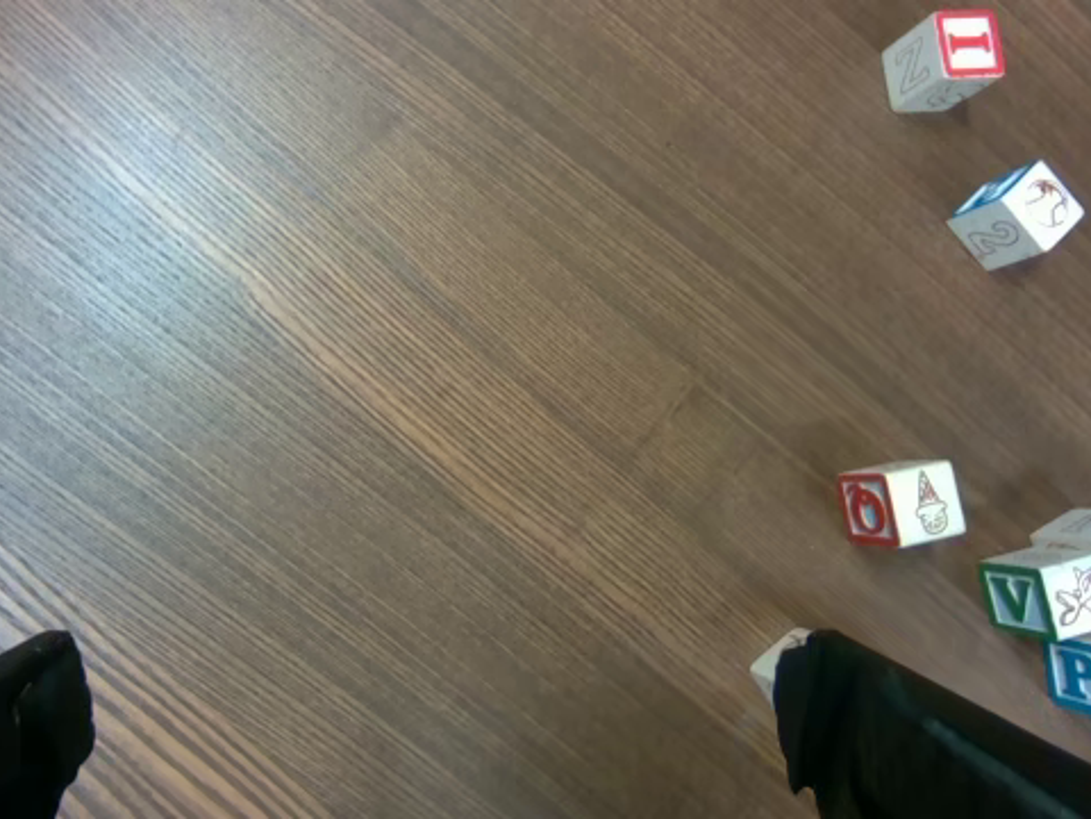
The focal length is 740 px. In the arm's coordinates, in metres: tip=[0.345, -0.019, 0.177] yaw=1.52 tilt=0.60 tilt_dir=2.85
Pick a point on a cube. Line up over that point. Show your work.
Cube: pixel (1021, 214)
Where the gripper would land: (363, 561)
Error right in the picture ≈ 0.271 m
Error up in the picture ≈ 0.145 m
Picture right, in the arm's axes = (cos(yaw), sin(yaw)) = (cos(1.52), sin(1.52)) = (0.051, 0.999)
Picture up, in the arm's axes = (-sin(yaw), cos(yaw)) = (-0.999, 0.051)
Move = error right × picture right + error up × picture up = 0.271 × (0.051, 0.999) + 0.145 × (-0.999, 0.051) = (-0.131, 0.278) m
Target = tip + move = (0.345, -0.019) + (-0.131, 0.278) = (0.214, 0.259) m
Distance to move = √((-0.131)² + 0.278²) = 0.307 m
Lined up before the move (within 0.02 m)? 0.307 ≥ 0.02, so no
